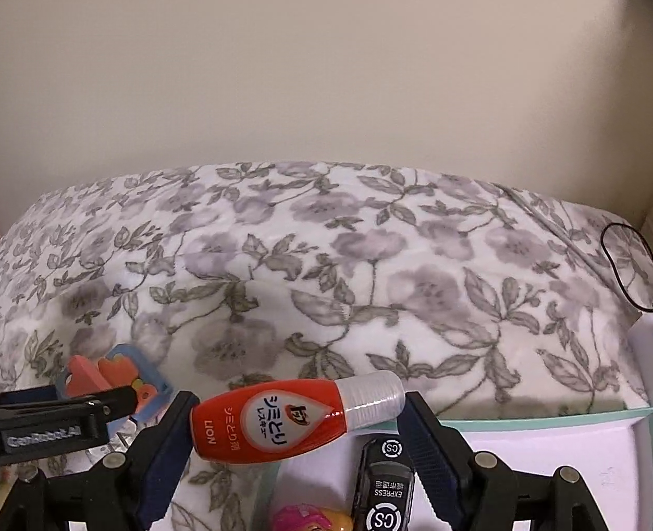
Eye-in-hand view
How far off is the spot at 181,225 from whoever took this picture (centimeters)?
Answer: 35.9 cm
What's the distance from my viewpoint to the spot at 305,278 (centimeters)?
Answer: 27.5 cm
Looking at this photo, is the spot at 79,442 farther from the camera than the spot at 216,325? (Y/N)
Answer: N
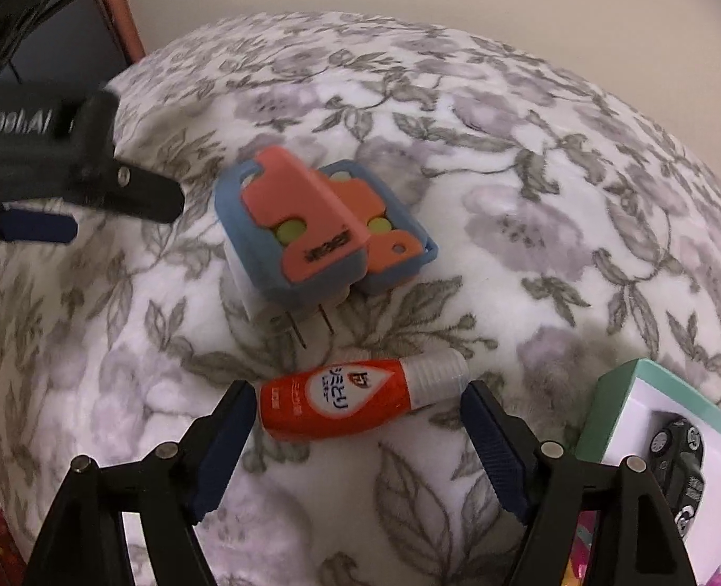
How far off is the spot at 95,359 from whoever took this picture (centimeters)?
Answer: 13.6 cm
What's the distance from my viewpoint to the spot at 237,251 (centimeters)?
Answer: 11.3 cm
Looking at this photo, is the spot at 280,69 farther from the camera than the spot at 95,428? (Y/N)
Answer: Y
